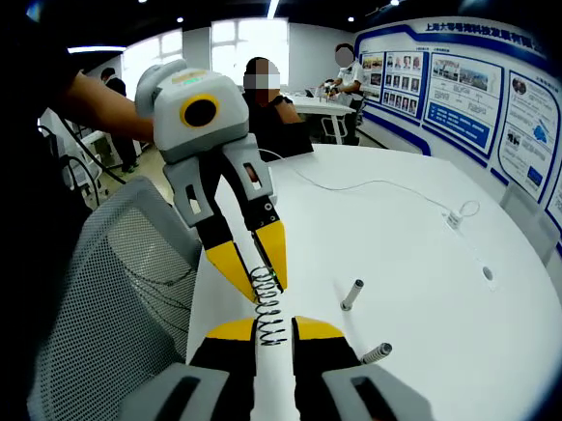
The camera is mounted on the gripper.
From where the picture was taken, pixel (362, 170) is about 60 cm away.
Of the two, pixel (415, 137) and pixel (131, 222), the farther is pixel (415, 137).
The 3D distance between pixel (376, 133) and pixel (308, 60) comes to 212 cm.
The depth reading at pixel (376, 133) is 346 cm.
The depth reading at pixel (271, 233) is 14 cm.
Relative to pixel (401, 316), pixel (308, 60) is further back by 324 cm.
